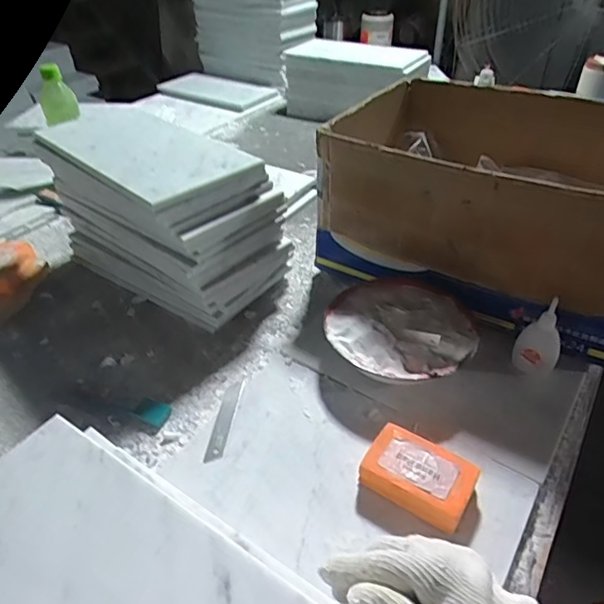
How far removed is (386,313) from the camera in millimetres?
579

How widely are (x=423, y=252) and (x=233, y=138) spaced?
0.768 metres

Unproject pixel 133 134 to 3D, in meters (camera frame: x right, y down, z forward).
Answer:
(-0.223, -0.222, 0.678)

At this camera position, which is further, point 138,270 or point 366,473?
point 138,270

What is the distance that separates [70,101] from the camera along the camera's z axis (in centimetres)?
92.7

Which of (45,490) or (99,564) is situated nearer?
(99,564)

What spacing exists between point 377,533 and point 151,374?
1.027 ft

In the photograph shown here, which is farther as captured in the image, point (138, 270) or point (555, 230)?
point (138, 270)

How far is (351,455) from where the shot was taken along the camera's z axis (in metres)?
0.496

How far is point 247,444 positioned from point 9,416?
270mm

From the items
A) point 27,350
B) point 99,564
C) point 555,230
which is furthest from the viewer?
point 27,350

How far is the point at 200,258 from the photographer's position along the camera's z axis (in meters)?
0.579

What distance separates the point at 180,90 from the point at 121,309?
1.036 meters

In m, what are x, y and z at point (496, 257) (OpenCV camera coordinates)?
(0.219, -0.050, 0.575)

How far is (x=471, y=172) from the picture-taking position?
0.527m

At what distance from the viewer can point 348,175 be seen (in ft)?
2.018

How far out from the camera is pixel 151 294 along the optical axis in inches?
27.98

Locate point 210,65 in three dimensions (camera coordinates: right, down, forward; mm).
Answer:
(-303, -783, 1688)

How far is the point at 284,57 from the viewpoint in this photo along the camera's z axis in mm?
1372

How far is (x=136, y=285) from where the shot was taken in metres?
0.727

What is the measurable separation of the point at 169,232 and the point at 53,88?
1.832ft

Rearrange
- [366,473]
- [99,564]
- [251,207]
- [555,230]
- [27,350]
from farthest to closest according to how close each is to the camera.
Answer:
[27,350] → [251,207] → [555,230] → [366,473] → [99,564]

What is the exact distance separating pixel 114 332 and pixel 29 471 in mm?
314
